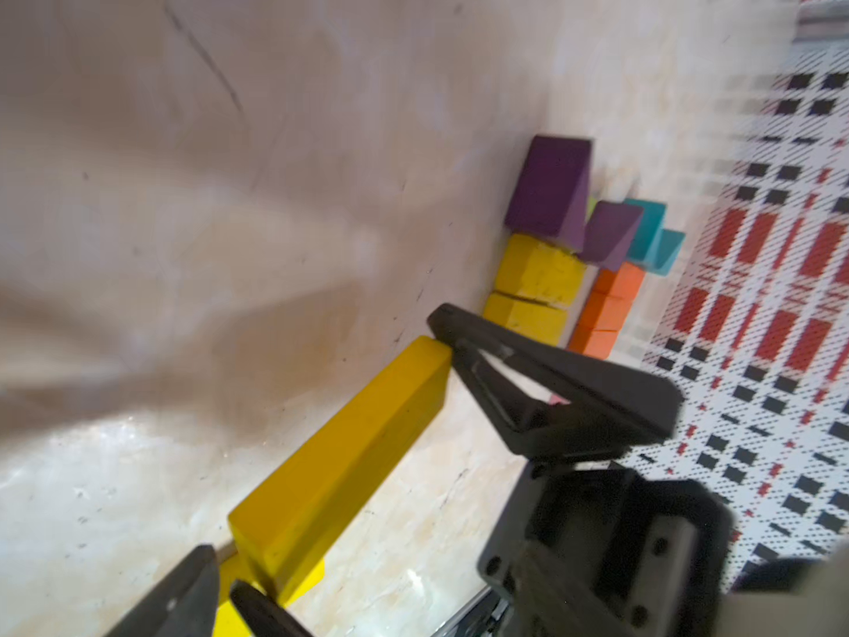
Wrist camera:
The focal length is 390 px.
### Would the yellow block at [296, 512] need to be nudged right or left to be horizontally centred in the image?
right

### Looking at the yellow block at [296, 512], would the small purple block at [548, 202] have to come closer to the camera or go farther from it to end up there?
closer

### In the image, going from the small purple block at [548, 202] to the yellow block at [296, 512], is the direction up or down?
down

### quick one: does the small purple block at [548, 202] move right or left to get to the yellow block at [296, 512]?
left

